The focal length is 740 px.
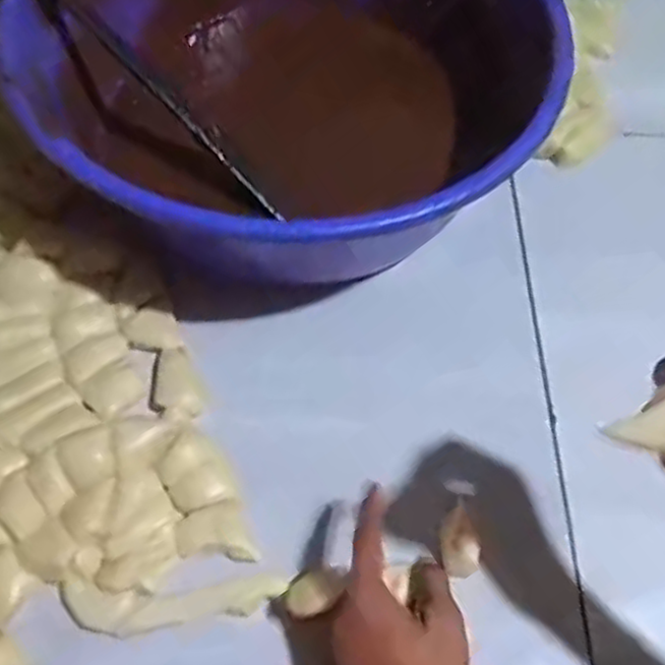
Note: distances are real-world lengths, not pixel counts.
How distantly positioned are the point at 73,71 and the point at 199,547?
390 millimetres

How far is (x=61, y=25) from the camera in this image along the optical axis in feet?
1.95

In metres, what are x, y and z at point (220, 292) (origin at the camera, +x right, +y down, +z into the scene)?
(-0.093, -0.033, 0.612)

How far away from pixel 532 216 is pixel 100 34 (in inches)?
17.42

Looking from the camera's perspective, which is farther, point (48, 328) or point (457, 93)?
point (457, 93)

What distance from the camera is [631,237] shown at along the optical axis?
737mm

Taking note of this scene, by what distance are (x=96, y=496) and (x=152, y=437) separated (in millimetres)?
53

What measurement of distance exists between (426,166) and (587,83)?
0.582ft

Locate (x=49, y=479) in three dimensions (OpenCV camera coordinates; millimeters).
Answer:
(-191, 100, 502)

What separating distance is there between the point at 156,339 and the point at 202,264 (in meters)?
0.07

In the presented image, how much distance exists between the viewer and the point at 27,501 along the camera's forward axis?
494 millimetres

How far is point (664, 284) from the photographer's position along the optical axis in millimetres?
728

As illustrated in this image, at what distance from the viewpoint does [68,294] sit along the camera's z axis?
58.0 centimetres

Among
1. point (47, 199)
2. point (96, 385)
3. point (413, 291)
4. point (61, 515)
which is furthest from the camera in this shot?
point (413, 291)

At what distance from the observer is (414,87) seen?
730 mm

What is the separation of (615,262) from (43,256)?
0.54 m

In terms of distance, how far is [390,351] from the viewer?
0.67 metres

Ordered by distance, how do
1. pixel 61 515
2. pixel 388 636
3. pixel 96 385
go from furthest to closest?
pixel 96 385, pixel 61 515, pixel 388 636

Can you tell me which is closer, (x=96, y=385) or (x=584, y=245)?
(x=96, y=385)

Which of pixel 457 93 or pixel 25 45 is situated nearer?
pixel 25 45

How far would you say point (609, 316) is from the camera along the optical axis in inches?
29.36

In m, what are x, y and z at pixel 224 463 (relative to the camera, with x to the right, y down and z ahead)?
(-0.079, 0.096, 0.539)

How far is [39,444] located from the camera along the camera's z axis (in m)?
0.52
